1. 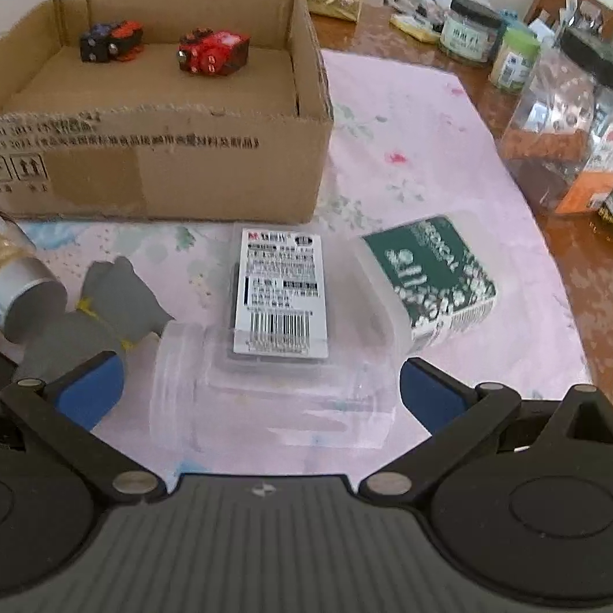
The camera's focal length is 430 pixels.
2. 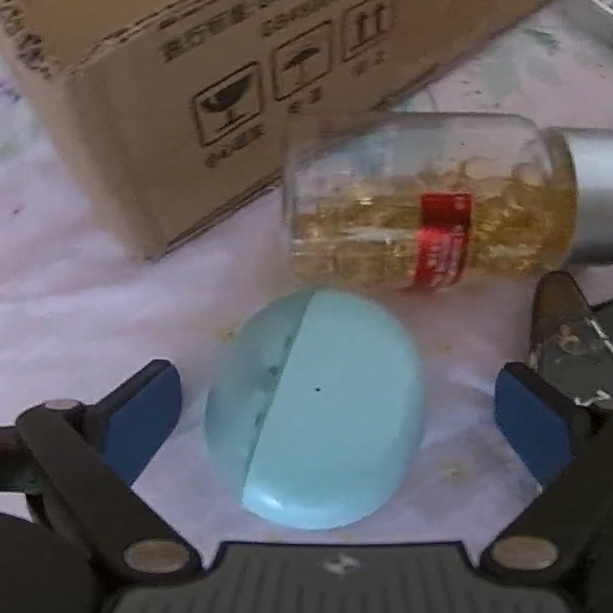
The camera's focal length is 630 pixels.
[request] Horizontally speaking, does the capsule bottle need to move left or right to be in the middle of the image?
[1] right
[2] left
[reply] [2] left
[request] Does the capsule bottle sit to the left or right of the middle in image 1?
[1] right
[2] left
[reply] [2] left
